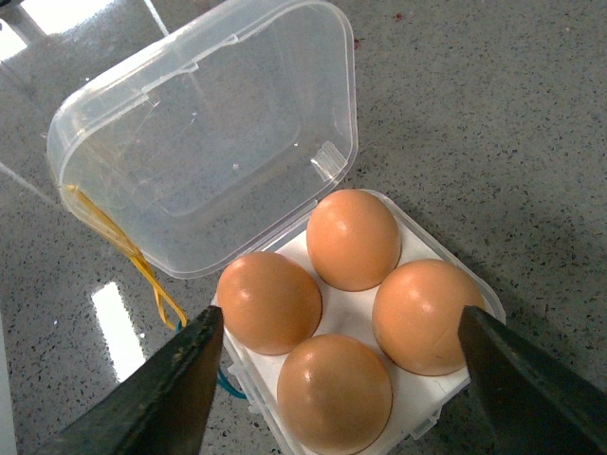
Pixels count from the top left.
Distance from the claw tips to the egg @ 422,298 is estimated at 4.1 centimetres.
